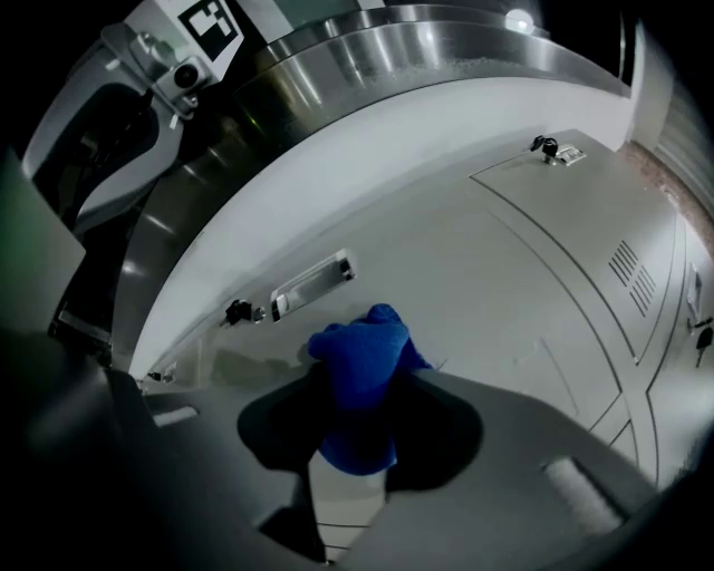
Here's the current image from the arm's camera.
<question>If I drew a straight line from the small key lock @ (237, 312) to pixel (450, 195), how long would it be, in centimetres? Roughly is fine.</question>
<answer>around 27 centimetres</answer>
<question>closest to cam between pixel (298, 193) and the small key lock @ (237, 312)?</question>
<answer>the small key lock @ (237, 312)</answer>
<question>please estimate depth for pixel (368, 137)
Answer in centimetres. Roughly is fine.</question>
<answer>around 18 centimetres</answer>
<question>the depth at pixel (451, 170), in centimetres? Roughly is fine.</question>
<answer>around 18 centimetres</answer>
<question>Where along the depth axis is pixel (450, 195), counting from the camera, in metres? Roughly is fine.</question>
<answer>around 0.16 metres</answer>
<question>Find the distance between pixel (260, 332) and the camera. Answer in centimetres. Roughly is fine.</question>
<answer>around 18 centimetres</answer>
